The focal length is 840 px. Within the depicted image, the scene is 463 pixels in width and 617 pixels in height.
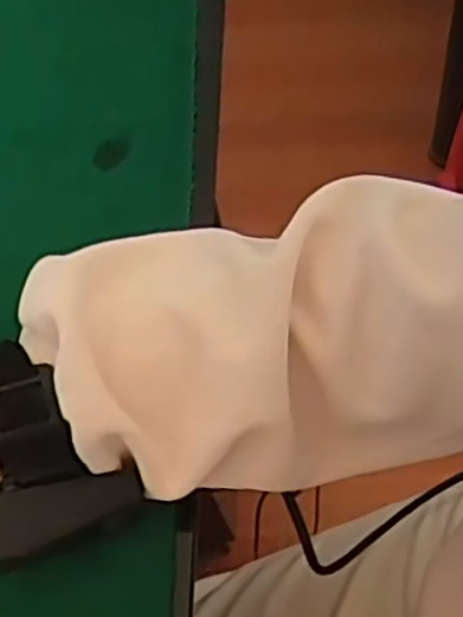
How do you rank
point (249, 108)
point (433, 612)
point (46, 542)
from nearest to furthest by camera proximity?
1. point (46, 542)
2. point (433, 612)
3. point (249, 108)

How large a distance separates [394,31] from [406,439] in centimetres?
122.4

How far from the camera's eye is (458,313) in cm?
34.8

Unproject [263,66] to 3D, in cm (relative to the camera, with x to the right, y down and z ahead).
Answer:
(5.9, -42.4, 150.7)

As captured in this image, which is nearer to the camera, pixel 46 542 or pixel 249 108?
pixel 46 542

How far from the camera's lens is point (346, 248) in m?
0.39

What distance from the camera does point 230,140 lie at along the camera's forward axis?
144.9 cm

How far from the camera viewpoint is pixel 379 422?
1.304 feet

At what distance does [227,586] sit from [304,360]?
303 millimetres

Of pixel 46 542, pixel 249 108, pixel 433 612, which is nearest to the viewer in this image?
pixel 46 542

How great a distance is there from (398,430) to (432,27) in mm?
1202

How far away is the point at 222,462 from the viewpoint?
391 millimetres

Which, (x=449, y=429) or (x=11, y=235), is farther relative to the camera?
(x=11, y=235)

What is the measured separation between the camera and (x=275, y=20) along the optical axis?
1533mm

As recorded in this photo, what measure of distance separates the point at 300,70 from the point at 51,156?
105.9cm

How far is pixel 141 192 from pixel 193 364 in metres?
0.17

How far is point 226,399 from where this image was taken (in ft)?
1.25

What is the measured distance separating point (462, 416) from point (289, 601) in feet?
0.86

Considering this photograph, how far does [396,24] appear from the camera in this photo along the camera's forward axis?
148.5 centimetres

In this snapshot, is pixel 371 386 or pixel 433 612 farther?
pixel 433 612

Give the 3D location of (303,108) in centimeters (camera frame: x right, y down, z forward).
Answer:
(12.6, -34.3, 146.5)

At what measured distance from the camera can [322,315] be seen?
38.7cm

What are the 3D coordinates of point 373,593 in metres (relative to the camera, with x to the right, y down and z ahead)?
(0.099, 0.199, 0.569)
